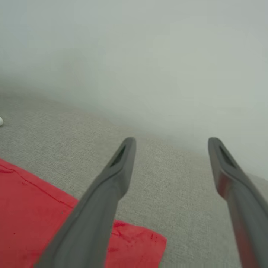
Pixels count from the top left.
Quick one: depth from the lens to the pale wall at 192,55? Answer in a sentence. Its depth is about 42.4 cm.
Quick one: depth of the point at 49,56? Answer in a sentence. Its depth is about 59.2 cm.
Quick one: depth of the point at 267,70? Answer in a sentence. Its depth is about 36.9 cm.
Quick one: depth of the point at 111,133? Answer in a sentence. Its depth is about 36.7 cm.
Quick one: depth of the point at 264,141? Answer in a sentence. Its depth is about 44.9 cm.
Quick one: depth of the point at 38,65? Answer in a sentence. Its depth is about 62.4 cm.
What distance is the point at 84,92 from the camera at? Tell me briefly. Roughly 60.2 cm from the viewpoint.
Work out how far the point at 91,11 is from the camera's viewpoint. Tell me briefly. 47.5 cm.
